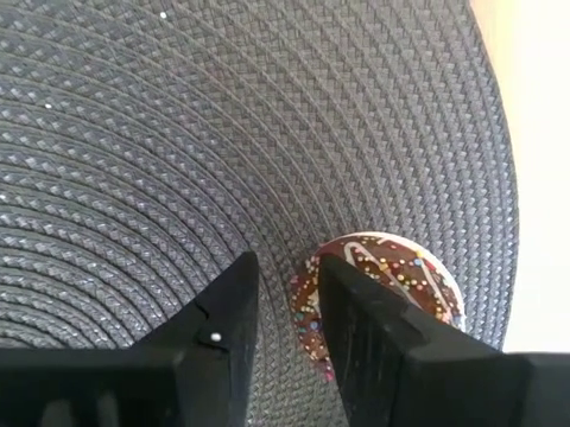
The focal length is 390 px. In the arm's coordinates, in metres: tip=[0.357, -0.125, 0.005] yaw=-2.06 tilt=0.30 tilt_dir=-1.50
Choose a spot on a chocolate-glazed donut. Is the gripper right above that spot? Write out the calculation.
Chocolate-glazed donut: pixel (382, 254)
Going straight down, the gripper lands at: (284, 271)
Error right in the image ≈ 0.025 m
Error up in the image ≈ 0.006 m
Image right, in the arm's axes = (cos(yaw), sin(yaw)) = (cos(-2.06), sin(-2.06)) = (-0.470, -0.883)
Image up, in the arm's axes = (-sin(yaw), cos(yaw)) = (0.883, -0.470)
Move = error right × image right + error up × image up = 0.025 × (-0.470, -0.883) + 0.006 × (0.883, -0.470) = (-0.006, -0.025) m
Target = tip + move = (0.357, -0.125) + (-0.006, -0.025) = (0.351, -0.150) m
Length of the move = √((-0.006)² + (-0.025)²) = 0.026 m
Lined up (within 0.02 m)? 0.026 ≥ 0.02, so no
